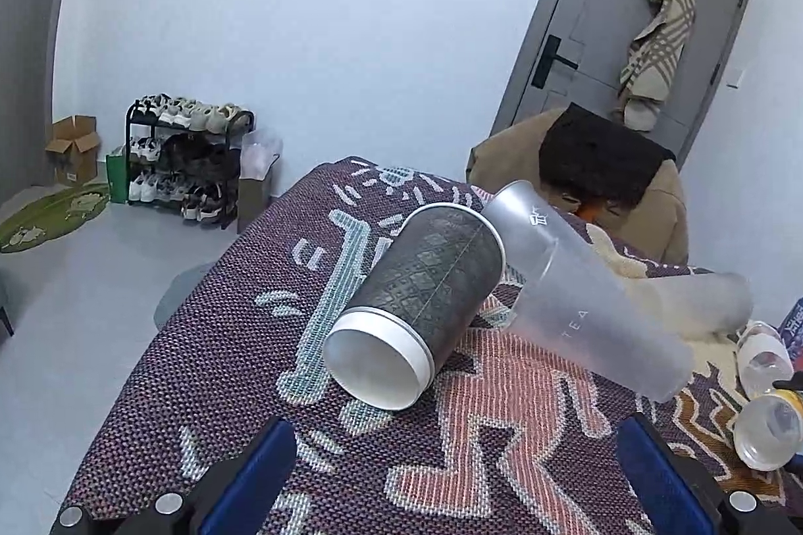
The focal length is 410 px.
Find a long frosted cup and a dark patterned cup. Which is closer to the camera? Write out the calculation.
Long frosted cup: pixel (586, 312), depth ≈ 29.6 cm
Dark patterned cup: pixel (418, 305), depth ≈ 22.5 cm
Comparison: 22.5 < 29.6
Answer: dark patterned cup
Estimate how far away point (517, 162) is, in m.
0.995
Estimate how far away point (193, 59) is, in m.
1.312
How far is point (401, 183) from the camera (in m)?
0.453
